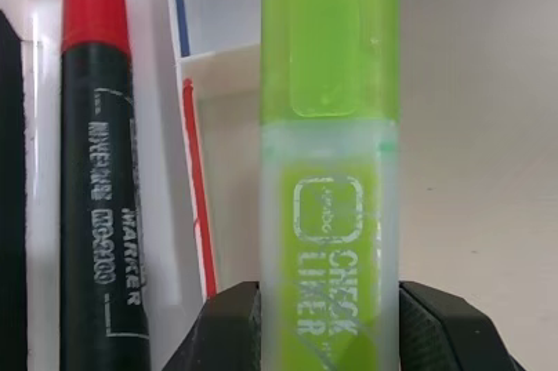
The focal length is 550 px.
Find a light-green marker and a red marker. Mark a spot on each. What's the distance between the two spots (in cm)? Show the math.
Light-green marker: at (330, 138), depth: about 9.5 cm
Red marker: at (100, 275), depth: about 11.4 cm
Gap in the image plane: about 5.3 cm
Depth gap = 11.4 - 9.5 = 1.9 cm
Total distance = sqrt(gap in the image plane^2 + depth gap^2) = sqrt(5.3^2 + 1.9^2) = 5.6 cm
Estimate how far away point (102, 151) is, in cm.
12.4
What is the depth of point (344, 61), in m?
0.097
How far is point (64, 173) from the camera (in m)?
0.124
